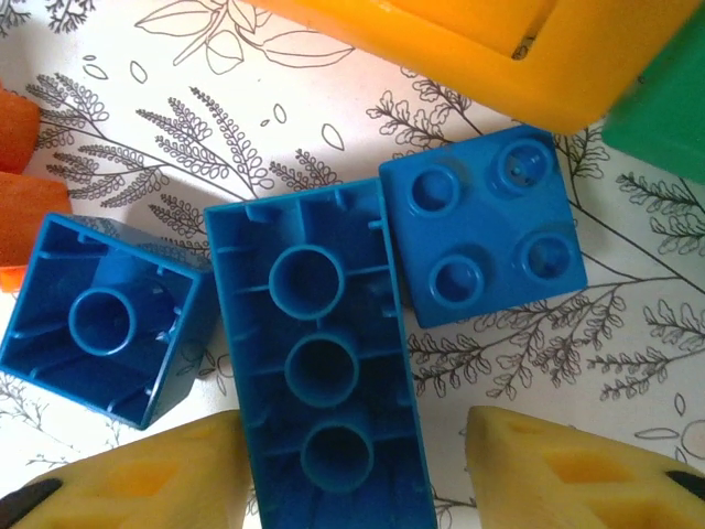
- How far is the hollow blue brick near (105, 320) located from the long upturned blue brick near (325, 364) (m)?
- That's roughly 0.045 metres.
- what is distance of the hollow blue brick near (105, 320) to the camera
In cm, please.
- That's 8.6 centimetres.
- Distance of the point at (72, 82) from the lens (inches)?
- The camera is 3.9 inches from the point at (72, 82).
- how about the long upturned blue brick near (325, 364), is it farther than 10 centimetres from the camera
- No
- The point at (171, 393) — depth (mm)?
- That's 86 millimetres.
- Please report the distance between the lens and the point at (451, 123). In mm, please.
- 95 millimetres from the camera.
